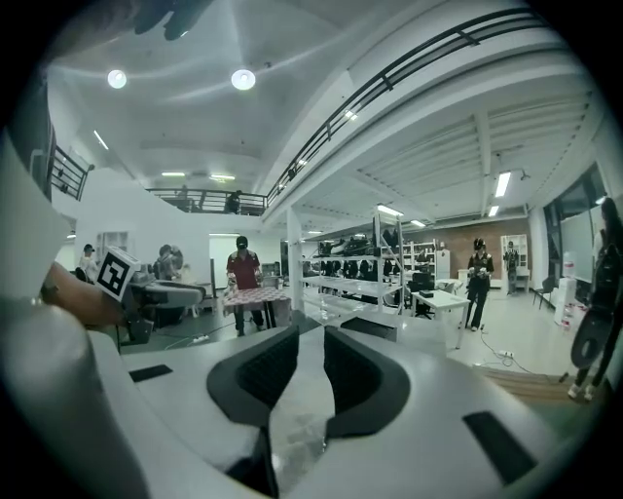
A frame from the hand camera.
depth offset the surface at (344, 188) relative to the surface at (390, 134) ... 1.85 m
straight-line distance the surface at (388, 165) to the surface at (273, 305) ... 2.82 m
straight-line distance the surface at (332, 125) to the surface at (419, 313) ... 4.03 m
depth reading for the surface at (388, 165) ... 2.09 m
